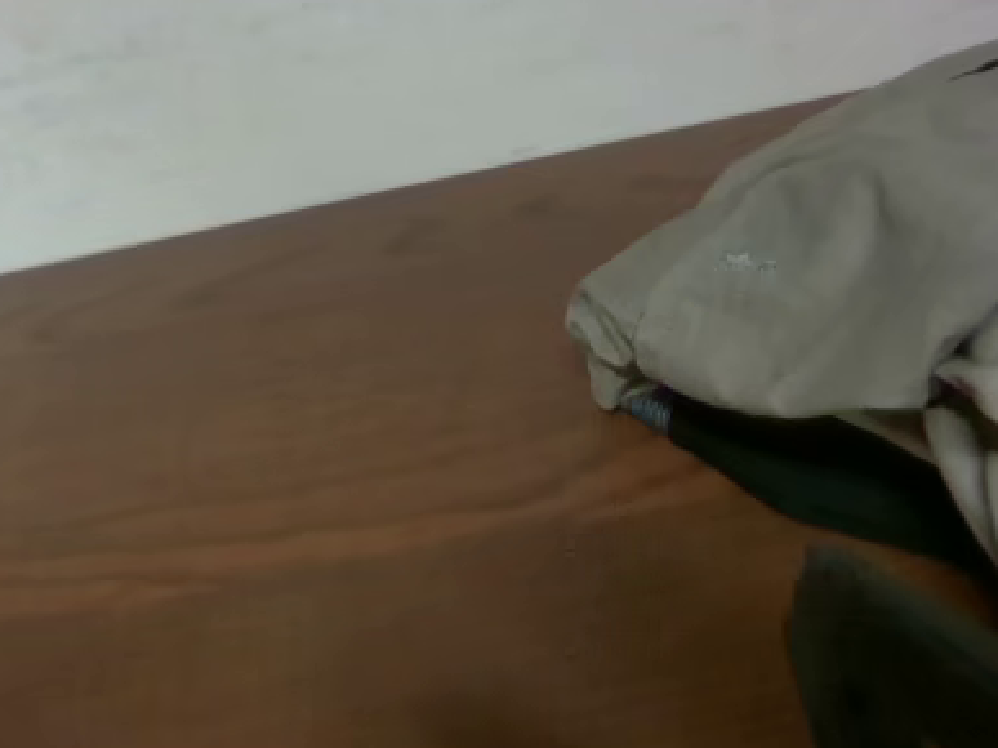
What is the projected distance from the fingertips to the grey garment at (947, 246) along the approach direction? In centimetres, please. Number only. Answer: 12.6
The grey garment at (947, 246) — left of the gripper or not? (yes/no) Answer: no
